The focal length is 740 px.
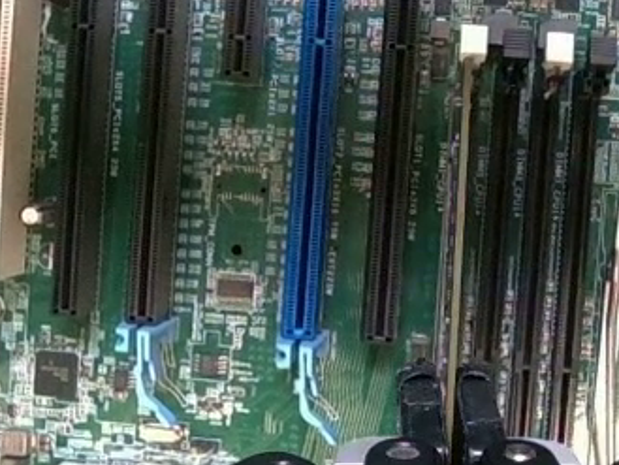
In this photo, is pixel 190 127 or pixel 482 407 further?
pixel 190 127

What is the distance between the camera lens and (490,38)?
0.18m

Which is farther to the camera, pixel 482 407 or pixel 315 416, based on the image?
pixel 315 416

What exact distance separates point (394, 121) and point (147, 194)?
0.07m

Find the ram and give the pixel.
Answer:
[456, 196]

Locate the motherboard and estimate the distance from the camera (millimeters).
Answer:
(226, 208), 200 millimeters

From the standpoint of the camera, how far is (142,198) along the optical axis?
19.4cm

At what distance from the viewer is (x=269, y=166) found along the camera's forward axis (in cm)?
19.8

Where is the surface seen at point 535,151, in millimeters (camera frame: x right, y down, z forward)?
(58, -21, 184)

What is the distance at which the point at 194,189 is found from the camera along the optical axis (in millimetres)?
201

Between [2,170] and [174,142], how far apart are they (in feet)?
0.14

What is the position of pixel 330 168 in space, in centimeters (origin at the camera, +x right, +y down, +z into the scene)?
(0.6, -1.7, 19.3)

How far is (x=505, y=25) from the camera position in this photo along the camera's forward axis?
7.17 inches

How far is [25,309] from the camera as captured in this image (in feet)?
0.69

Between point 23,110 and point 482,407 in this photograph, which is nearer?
point 482,407

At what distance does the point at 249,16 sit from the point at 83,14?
0.04m

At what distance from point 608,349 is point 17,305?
15.7 centimetres

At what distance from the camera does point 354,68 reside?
0.19 metres

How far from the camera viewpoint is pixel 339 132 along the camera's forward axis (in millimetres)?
195
